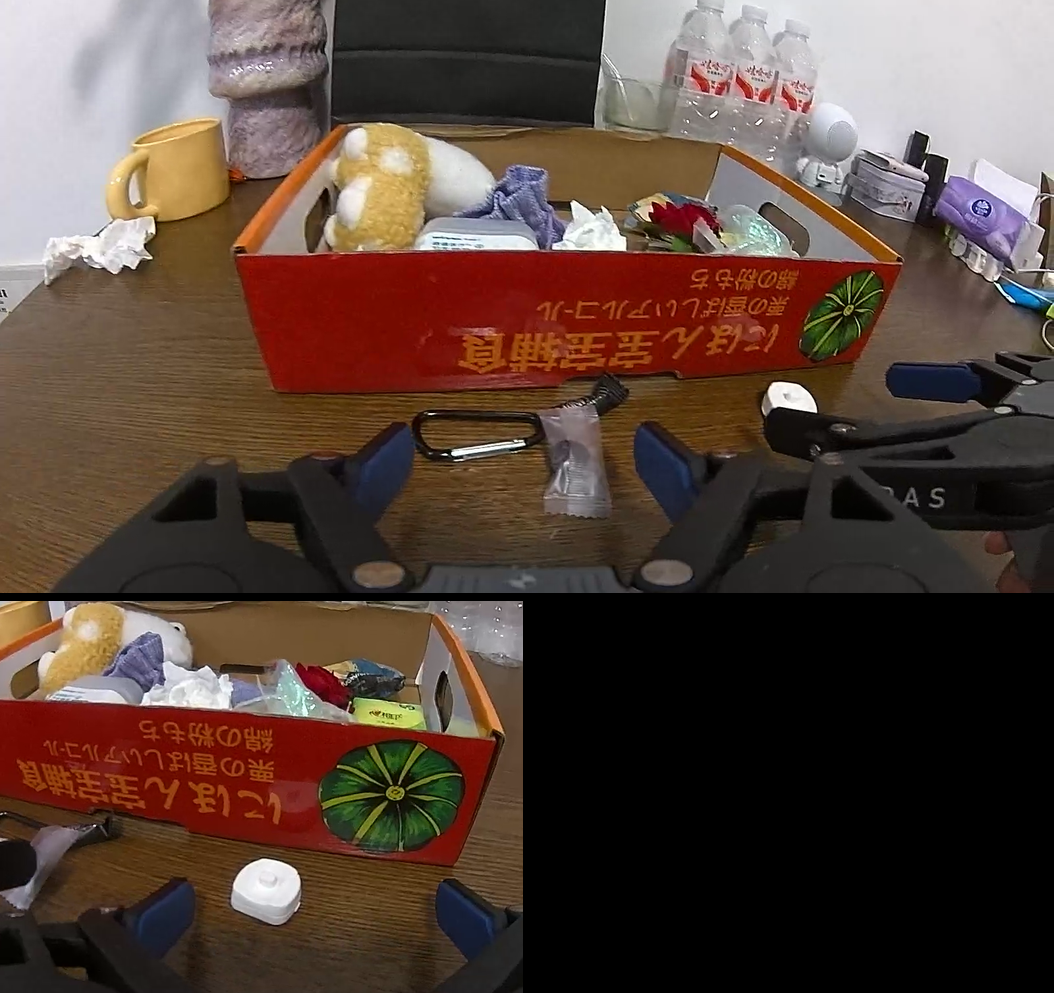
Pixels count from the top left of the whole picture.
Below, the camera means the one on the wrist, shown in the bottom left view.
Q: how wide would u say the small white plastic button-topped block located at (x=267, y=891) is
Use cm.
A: Measured across, the small white plastic button-topped block located at (x=267, y=891) comes to 2.9 centimeters.
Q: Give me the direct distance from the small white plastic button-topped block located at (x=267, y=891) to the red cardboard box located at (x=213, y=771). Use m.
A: The estimated distance from the red cardboard box located at (x=213, y=771) to the small white plastic button-topped block located at (x=267, y=891) is 0.055 meters.
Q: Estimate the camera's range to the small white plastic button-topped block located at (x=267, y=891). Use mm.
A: The small white plastic button-topped block located at (x=267, y=891) is at a depth of 168 millimeters.
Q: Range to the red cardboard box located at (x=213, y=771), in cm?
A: The camera sees the red cardboard box located at (x=213, y=771) at a depth of 17.9 centimeters.
